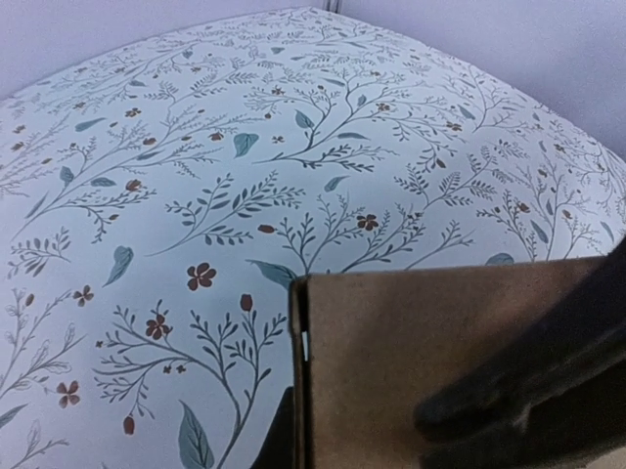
The z-distance from the camera to the point at (x=475, y=174) is 25.6 centimeters.
The z-distance from the camera to the point at (x=475, y=312) is 6.2 centimeters.
The z-distance from the camera to the point at (x=205, y=180) is 21.8 centimeters.
The z-distance from the camera to the point at (x=362, y=115) is 29.6 centimeters.
The z-distance from the camera to the point at (x=383, y=234) is 20.1 centimeters.
The z-distance from the camera to the point at (x=48, y=283) is 15.1 centimeters.
From the lens, the point at (x=571, y=71) is about 38.3 centimeters away.
